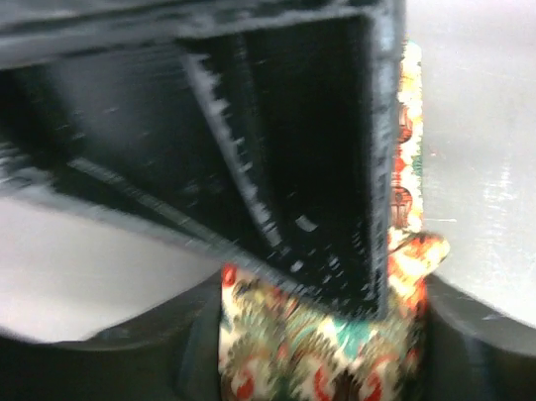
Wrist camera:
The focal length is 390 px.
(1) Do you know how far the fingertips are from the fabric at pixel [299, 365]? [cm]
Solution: 5.9cm.
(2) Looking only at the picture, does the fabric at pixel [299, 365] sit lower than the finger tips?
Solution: Yes.
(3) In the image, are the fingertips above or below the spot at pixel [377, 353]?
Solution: Above.
